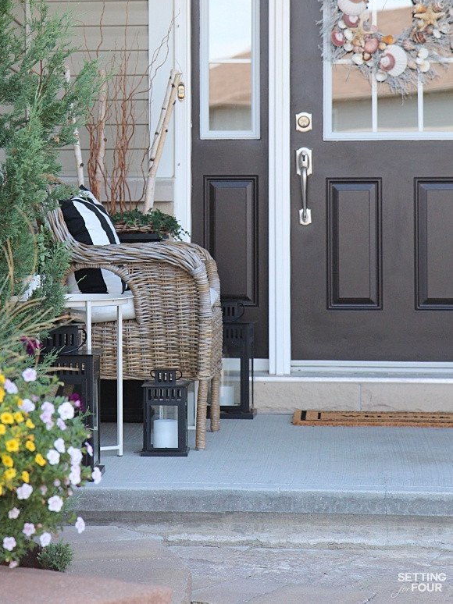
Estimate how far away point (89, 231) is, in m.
7.027
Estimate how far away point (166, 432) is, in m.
6.590
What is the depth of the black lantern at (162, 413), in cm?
656.2
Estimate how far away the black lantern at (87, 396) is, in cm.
600.0
